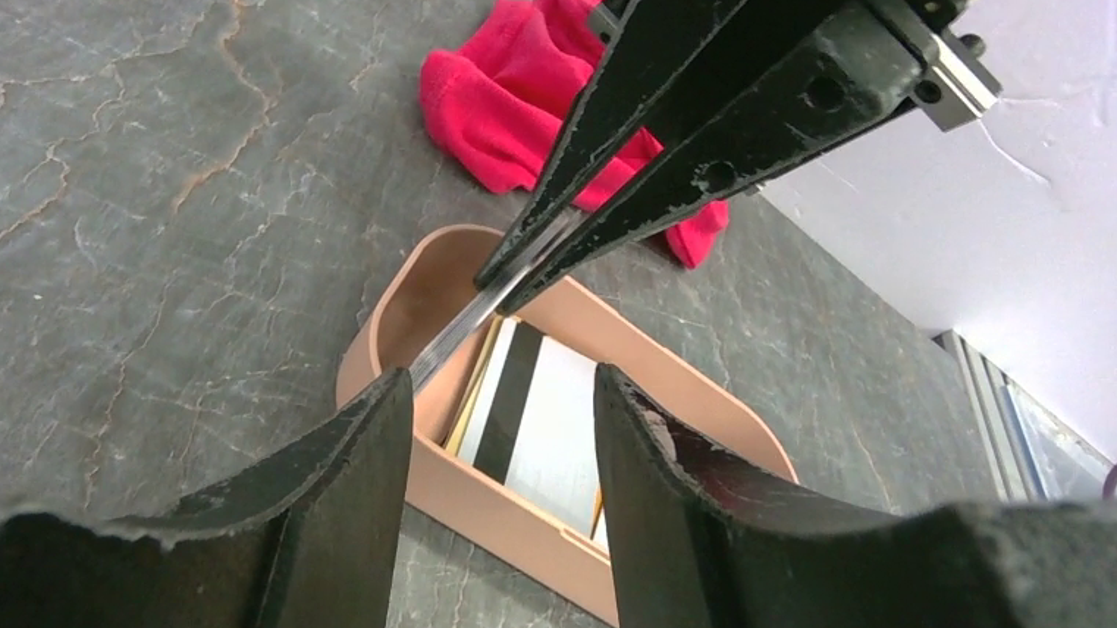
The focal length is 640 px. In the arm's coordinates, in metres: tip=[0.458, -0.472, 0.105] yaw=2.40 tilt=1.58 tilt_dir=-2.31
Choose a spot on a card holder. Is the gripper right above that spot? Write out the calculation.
Card holder: at (454, 492)
Spot straight below the gripper: (373, 508)
Offset right in the picture: about 0.015 m
Offset up in the picture: about -0.002 m
Picture right, in the arm's axes = (cos(yaw), sin(yaw)) = (cos(2.40), sin(2.40)) = (-0.737, 0.675)
Picture up, in the arm's axes = (-sin(yaw), cos(yaw)) = (-0.675, -0.737)
Move = offset right * picture right + offset up * picture up = 0.015 * (-0.737, 0.675) + (-0.002) * (-0.675, -0.737) = (-0.010, 0.012) m
Goal = tip + move = (0.458, -0.472) + (-0.010, 0.012) = (0.448, -0.460) m
Distance to move = sqrt((-0.010)^2 + 0.012^2) = 0.016 m
Lined up (within 0.02 m)? 0.016 < 0.02, so yes
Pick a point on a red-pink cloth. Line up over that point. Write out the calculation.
Red-pink cloth: at (510, 128)
Spot straight below the gripper: (373, 508)
Offset right in the picture: about 0.035 m
Offset up in the picture: about 0.193 m
Picture right, in the arm's axes = (cos(yaw), sin(yaw)) = (cos(2.40), sin(2.40)) = (-0.737, 0.675)
Picture up, in the arm's axes = (-sin(yaw), cos(yaw)) = (-0.675, -0.737)
Move = offset right * picture right + offset up * picture up = 0.035 * (-0.737, 0.675) + 0.193 * (-0.675, -0.737) = (-0.156, -0.119) m
Goal = tip + move = (0.458, -0.472) + (-0.156, -0.119) = (0.302, -0.591) m
Distance to move = sqrt((-0.156)^2 + (-0.119)^2) = 0.196 m
Lined up before moving (within 0.02 m)? 0.196 >= 0.02, so no
